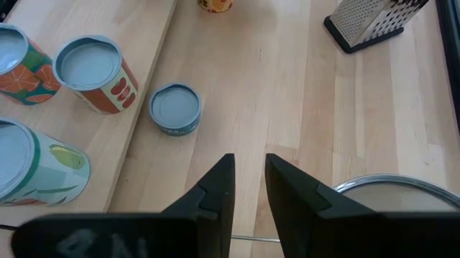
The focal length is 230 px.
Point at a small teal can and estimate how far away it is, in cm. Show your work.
Position in the image: (175, 104)
Opposite edges: (175, 83), (175, 135)
Span in pixels = 135 − 83 = 52 px
Actual span ≈ 6.9 cm
Depth = focal length × actual span / span in pixels = 230 × 6.9 / 52 = 30.5 cm
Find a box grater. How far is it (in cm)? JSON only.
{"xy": [364, 21], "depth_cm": 33.4}
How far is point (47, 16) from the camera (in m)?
0.306
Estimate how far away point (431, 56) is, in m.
0.391
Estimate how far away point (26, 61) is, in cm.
22.6
